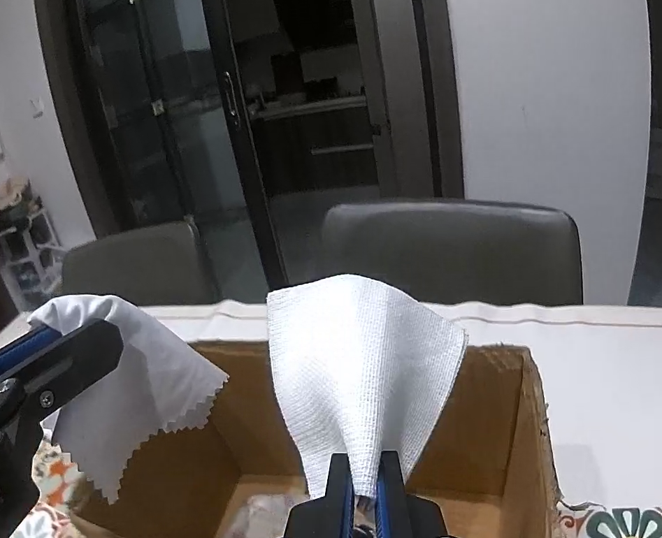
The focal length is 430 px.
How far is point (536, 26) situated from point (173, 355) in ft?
4.07

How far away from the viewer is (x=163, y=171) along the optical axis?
5.509 ft

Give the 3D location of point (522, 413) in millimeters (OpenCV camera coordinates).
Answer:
(109, 79, 217)

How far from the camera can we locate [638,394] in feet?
1.10

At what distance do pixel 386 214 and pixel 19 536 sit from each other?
0.61 meters

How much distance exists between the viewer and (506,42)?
101.6cm

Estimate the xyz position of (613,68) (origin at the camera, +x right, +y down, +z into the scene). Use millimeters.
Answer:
(763, -615, 936)

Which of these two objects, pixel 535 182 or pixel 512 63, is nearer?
pixel 512 63

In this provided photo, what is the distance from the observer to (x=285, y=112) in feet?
10.68

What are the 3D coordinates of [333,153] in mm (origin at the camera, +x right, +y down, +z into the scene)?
(7, -911, 3304)

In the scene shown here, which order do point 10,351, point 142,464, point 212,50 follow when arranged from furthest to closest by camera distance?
point 212,50, point 142,464, point 10,351

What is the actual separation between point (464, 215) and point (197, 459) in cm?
43.5

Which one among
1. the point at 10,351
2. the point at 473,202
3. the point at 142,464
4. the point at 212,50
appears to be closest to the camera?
the point at 10,351

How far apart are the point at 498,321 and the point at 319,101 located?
10.247ft

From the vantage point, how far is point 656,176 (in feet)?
8.46

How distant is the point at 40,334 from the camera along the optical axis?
0.13m

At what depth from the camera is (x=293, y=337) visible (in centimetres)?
13.9

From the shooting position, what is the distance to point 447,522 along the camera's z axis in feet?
0.85

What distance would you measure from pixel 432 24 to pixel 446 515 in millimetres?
1199

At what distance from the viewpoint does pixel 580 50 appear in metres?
0.95

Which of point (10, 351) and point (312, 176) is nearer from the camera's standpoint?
point (10, 351)

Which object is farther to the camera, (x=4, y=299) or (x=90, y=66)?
(x=4, y=299)

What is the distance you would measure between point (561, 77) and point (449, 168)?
1.464 feet
